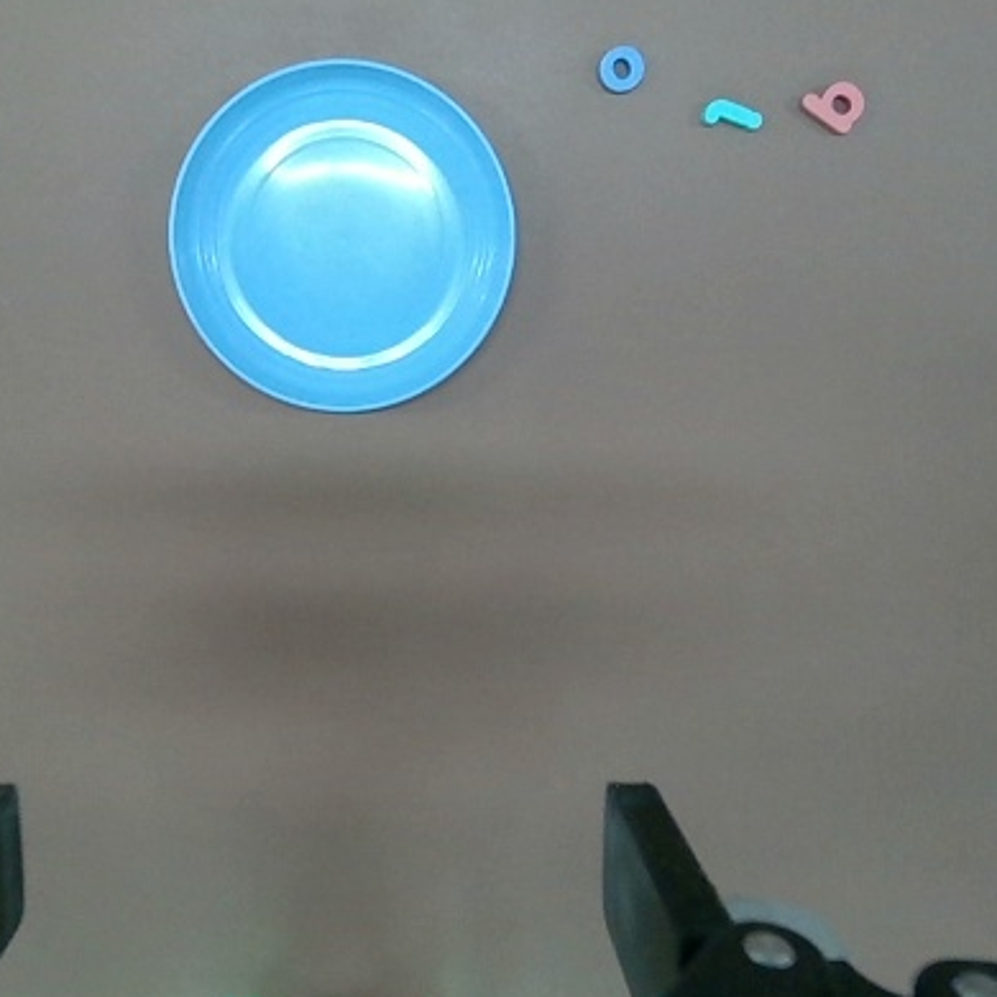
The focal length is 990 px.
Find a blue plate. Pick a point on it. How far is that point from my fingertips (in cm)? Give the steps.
Where the fingertips would meet: at (316, 804), depth ≈ 16.4 cm
Blue plate: at (346, 239), depth ≈ 58.2 cm
Ahead = object depth − fingertip depth = 58.2 − 16.4 = 41.8 cm
Right of the fingertips ≈ -0.9 cm
Down from the fingertips ≈ -17.5 cm
Total distance = √(ahead² + right² + down²) = √(41.8² + (-0.9)² + (-17.5)²) = 45.3 cm
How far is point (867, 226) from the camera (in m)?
0.58
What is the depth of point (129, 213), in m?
0.59
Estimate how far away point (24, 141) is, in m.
0.58
